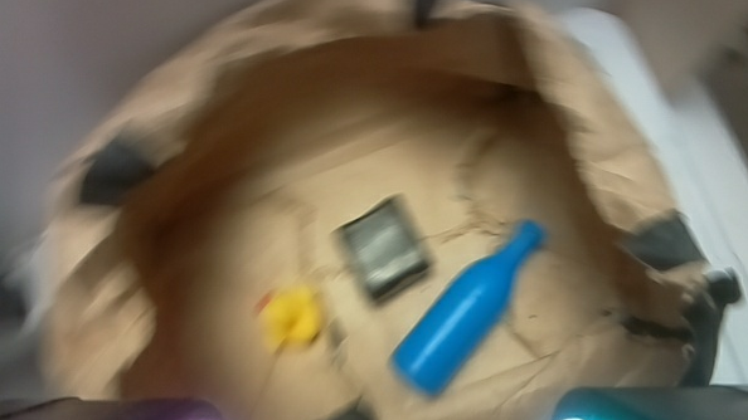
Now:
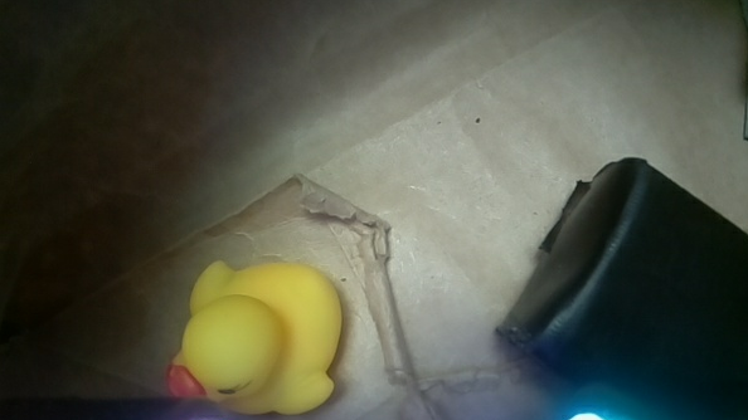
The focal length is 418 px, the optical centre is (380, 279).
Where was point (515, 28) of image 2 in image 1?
[371, 132]
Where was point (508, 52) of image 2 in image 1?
[366, 141]
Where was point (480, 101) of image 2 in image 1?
[350, 158]
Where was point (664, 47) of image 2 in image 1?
[428, 150]
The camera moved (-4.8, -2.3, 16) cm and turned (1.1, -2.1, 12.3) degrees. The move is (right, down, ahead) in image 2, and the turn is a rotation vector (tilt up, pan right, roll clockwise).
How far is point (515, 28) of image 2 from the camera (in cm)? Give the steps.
Same point in image 1: (371, 132)
Lens distortion: too large to triangulate
Estimated depth ≈ 9.9 cm
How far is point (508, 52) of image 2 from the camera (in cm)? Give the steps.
Same point in image 1: (366, 141)
Lens distortion: too large to triangulate
Estimated depth ≈ 9.9 cm
